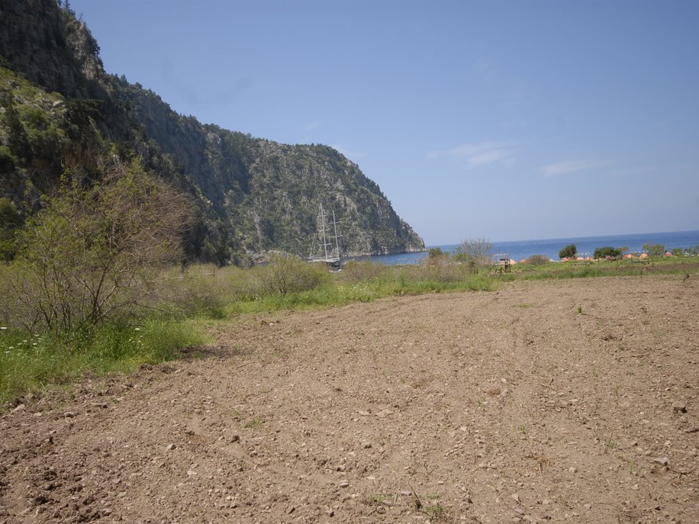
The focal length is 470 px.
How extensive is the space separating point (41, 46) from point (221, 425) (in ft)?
149

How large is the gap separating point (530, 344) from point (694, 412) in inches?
170

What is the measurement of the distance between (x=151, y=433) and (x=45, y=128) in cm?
2867

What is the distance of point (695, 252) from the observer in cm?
3798

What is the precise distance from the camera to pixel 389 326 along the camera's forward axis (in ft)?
41.8

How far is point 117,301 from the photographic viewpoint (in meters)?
9.85

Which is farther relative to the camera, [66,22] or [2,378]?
[66,22]

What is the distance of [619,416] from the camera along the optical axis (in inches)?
205

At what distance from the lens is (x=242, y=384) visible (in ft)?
24.1

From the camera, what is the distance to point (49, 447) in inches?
189

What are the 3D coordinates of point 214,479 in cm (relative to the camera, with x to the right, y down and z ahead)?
(-117, 189, 407)

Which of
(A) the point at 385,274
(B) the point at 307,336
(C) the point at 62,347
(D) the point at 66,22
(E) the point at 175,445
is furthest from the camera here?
(D) the point at 66,22

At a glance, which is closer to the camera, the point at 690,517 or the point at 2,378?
the point at 690,517

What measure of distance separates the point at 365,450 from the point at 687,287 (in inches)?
675

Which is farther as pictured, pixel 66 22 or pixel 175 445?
pixel 66 22

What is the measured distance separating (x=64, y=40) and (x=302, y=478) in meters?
51.8

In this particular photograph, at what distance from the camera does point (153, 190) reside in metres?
10.1

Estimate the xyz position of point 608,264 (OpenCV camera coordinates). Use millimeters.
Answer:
(18759, 170, 34031)

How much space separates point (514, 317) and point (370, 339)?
15.0 ft

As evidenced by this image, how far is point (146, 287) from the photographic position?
33.1 ft

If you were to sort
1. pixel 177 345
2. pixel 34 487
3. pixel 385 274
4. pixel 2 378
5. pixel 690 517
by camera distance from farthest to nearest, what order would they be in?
pixel 385 274, pixel 177 345, pixel 2 378, pixel 34 487, pixel 690 517

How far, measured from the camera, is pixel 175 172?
171 feet

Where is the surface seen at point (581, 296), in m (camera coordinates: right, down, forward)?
(8.39, 1.25, 17.03)
